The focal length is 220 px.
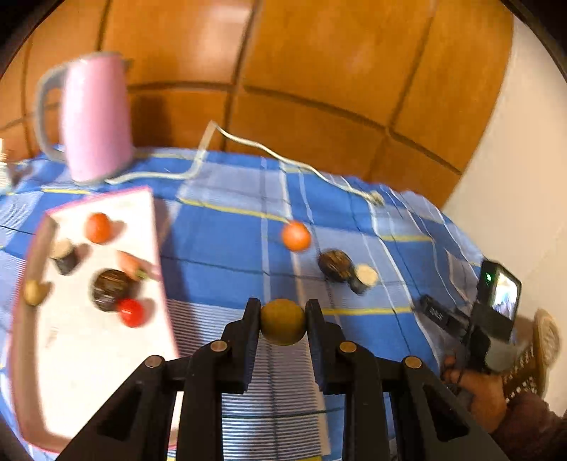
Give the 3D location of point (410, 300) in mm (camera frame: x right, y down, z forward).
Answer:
(191, 80, 277)

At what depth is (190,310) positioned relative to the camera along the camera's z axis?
7.51 inches

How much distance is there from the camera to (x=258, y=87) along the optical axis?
370 mm

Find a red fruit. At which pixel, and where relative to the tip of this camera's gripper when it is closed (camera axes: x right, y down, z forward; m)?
[131, 312], offset (-0.126, 0.020, 0.014)

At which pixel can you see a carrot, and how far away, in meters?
(132, 264), 0.178 meters

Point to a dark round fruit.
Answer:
(110,289)

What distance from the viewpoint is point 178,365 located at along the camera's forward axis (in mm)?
69

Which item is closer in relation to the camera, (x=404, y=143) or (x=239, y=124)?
(x=239, y=124)

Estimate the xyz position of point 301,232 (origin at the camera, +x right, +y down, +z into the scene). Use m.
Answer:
(0.025, -0.017, 0.272)

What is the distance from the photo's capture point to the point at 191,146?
0.443m

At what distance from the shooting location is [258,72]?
0.346m

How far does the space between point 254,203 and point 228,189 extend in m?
0.055

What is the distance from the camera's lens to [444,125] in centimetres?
42.1

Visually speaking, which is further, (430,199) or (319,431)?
(430,199)

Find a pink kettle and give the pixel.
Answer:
[94,117]

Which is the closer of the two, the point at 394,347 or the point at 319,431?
the point at 319,431

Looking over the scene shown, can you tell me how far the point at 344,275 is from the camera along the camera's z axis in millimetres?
260

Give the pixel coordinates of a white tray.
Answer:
[88, 372]

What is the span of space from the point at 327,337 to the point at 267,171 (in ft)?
1.302

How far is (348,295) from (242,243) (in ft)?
0.489

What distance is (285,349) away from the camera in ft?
0.619

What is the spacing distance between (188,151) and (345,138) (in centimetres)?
36.9

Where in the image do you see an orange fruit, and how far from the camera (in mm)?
(98,227), 185 mm
